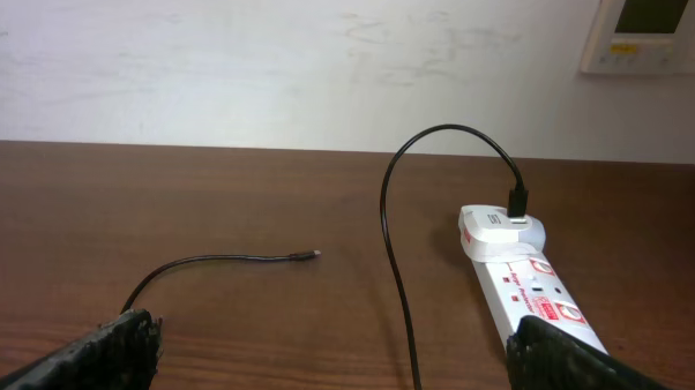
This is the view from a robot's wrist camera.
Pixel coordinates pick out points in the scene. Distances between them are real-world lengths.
**Measure how far the spot at 273,110 and the spot at 543,274 are from each other.**
The distance is about 44.3 cm.

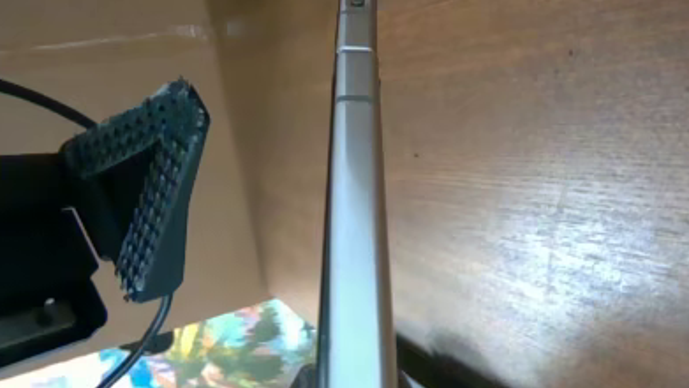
**Measure how far the spot at 233,66 and the spot at 540,53 are from each other.**
The distance is about 54.7 cm.

